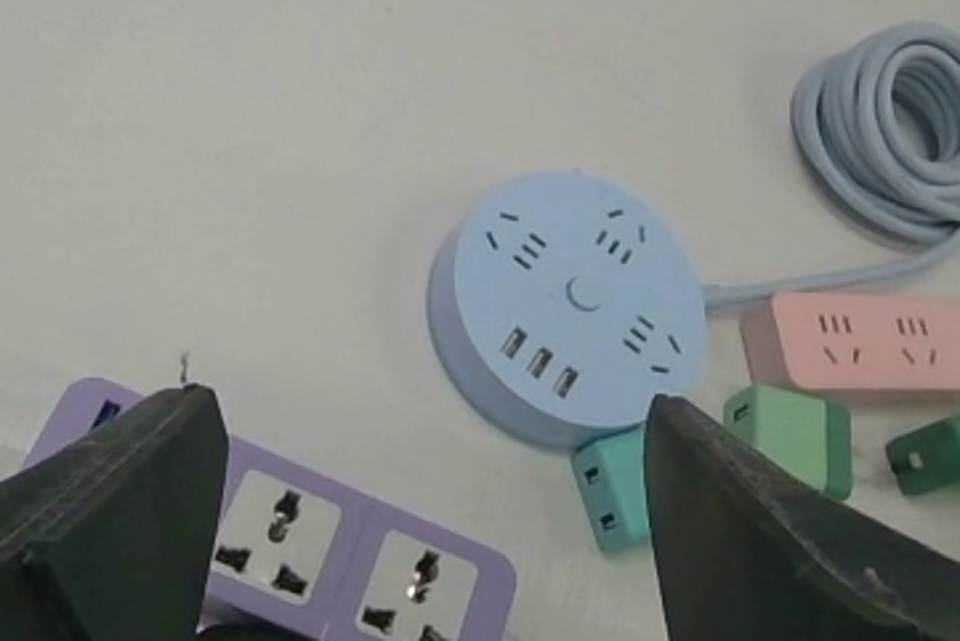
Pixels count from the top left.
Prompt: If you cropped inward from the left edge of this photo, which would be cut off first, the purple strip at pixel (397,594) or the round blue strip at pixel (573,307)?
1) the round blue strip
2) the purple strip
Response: 2

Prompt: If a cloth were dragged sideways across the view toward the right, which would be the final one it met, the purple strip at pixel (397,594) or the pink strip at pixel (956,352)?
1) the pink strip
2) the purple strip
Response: 1

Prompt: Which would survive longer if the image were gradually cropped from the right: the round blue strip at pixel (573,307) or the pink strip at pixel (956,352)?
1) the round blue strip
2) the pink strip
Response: 1

